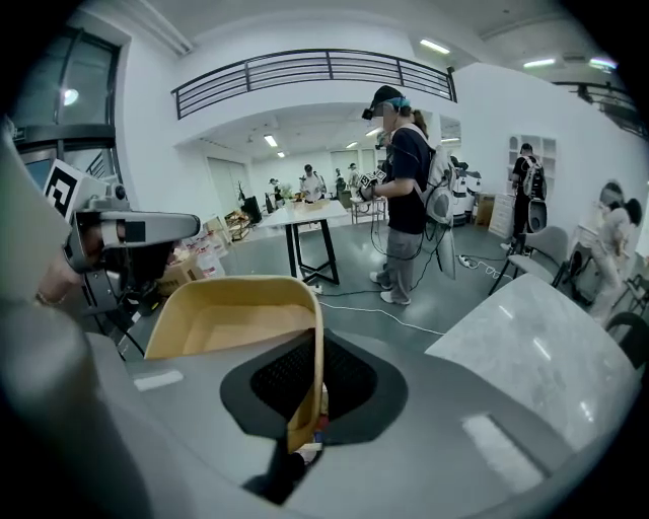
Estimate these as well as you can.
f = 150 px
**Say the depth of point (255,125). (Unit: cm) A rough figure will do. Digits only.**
266

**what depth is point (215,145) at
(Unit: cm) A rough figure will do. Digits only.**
331

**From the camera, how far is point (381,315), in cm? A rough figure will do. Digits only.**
111

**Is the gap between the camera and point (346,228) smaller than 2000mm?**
no

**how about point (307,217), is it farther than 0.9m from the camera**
yes

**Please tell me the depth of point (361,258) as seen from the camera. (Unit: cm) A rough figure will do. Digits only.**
190

